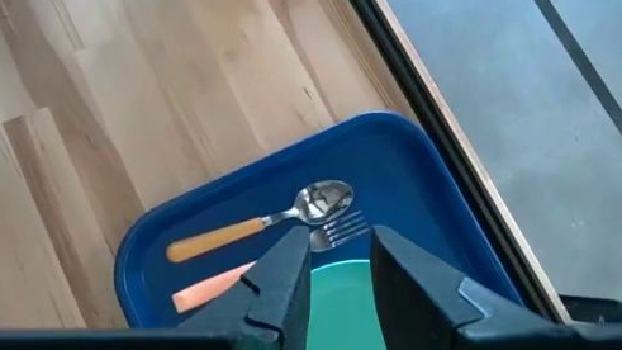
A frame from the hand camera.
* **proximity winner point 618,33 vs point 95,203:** Point 95,203.
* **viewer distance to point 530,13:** 1.7 meters.
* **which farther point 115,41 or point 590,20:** Point 590,20.
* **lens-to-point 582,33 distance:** 1.7 meters.
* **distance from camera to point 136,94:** 0.4 meters.
